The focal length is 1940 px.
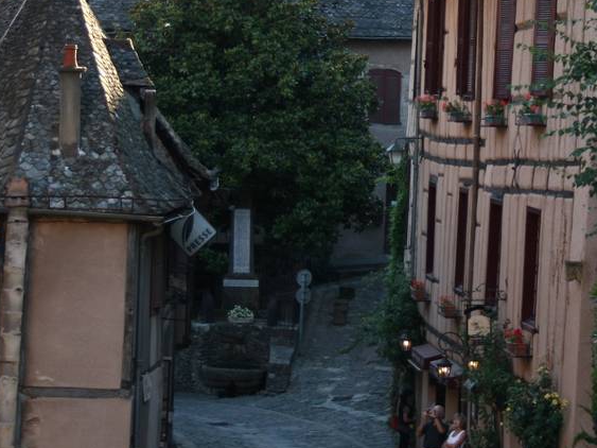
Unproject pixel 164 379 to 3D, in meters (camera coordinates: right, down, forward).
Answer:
(-1.88, 2.19, 27.70)

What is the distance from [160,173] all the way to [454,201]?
25.1 ft

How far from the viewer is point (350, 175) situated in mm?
42806

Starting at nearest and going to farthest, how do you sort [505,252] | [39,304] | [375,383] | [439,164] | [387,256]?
[39,304] < [505,252] < [439,164] < [375,383] < [387,256]

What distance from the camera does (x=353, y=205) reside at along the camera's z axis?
144ft

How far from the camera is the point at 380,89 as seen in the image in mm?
50557

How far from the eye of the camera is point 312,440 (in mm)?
33911

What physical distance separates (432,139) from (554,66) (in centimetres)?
769

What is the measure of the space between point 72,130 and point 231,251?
71.9 ft

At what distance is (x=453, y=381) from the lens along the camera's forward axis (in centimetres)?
2891

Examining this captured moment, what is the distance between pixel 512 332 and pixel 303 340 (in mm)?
19373

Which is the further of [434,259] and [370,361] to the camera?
[370,361]

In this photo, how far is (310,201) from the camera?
43.0 metres

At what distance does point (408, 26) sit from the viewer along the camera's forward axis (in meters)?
50.7

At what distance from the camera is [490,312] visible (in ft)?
88.1

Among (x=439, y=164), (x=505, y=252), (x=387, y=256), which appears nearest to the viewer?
(x=505, y=252)

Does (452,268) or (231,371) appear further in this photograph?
(231,371)

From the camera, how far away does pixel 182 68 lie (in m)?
41.6

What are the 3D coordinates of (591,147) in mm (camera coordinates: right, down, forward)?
(2985, -782, 19675)

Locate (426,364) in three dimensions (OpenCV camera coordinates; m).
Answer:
(1.99, 2.18, 30.20)

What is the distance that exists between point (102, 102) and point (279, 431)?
42.1 ft

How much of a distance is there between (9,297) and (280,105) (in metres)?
21.1

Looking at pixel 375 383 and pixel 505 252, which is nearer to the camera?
pixel 505 252
